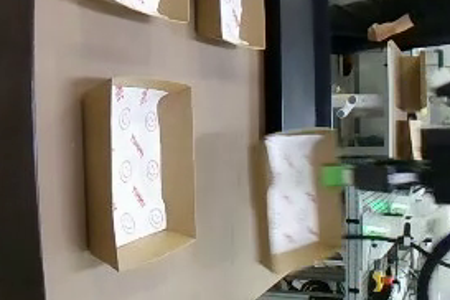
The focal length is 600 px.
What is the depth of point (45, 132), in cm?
39.3
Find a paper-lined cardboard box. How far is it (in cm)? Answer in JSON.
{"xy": [104, 185], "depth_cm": 43.2}
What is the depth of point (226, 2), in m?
0.65
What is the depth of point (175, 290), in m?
0.58
